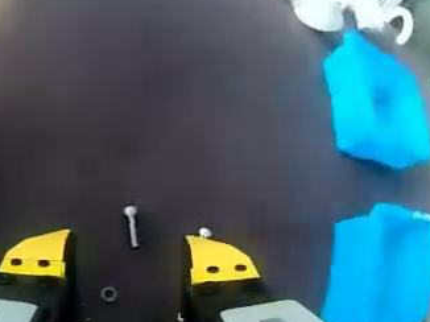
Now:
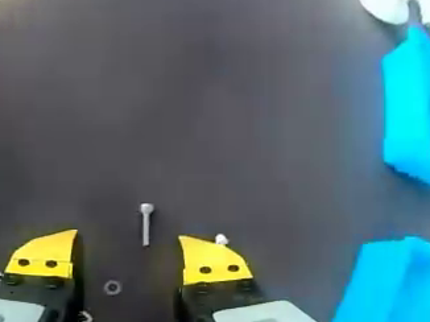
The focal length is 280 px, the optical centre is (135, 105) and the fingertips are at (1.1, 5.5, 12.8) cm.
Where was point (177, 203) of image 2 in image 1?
[159, 203]
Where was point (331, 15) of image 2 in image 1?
[273, 30]
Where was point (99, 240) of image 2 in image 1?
[86, 243]
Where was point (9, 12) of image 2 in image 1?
out of view
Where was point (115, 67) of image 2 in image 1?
[85, 85]
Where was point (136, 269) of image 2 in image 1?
[128, 271]
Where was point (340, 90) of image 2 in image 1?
[288, 92]
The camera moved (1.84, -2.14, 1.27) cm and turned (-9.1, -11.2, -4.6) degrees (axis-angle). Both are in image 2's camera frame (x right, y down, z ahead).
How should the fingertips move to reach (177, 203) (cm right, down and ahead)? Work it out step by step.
In image 1: (159, 203)
Lens distortion: small
Without the rotation = (159, 203) rotated by (9.1, 11.2, 4.6) degrees = (207, 161)
Shift in y = 161 - 203 = -42 px
Pixels from centre = 161 - 105 = 56 px
Depth = (focal length × move down - pixels from centre × move ahead) / shift = (280 × (-2.14) - 56 × 1.27) / (-42) = (-599.2 - 71.12) / (-42) = -670.32 / (-42) = 16.0 cm
Right of the camera ≈ 2.5 cm
Down from the camera ≈ 5.9 cm
Offset = (right, down, depth) - fingertips = (2.5, 5.9, 16.0) - (1.1, 5.5, 12.8) = (1.4, 0.4, 3.2) cm
Between the fingers? no
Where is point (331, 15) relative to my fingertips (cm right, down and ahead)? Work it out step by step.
In image 1: (273, 30)
Lens distortion: too large to triangulate
Depth by eye ≈ 20.5 cm
Right of the camera ≈ 18.3 cm
Down from the camera ≈ -8.5 cm
Offset = (right, down, depth) - fingertips = (18.3, -8.5, 20.5) - (1.1, 5.5, 12.8) = (17.2, -14.0, 7.7) cm
Between the fingers? no
